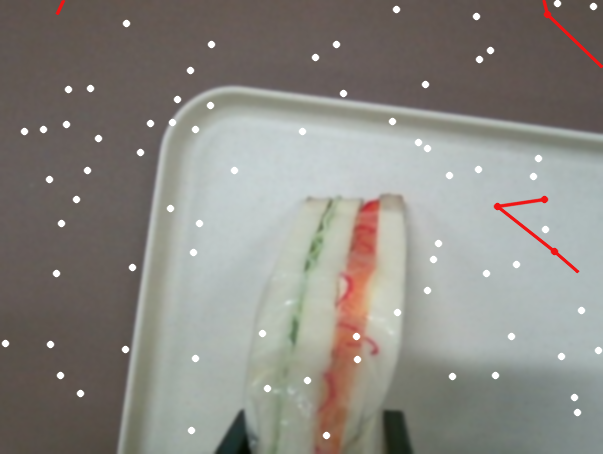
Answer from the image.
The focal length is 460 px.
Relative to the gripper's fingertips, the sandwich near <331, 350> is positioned 4 millimeters right, 37 millimeters up and 22 millimeters back.
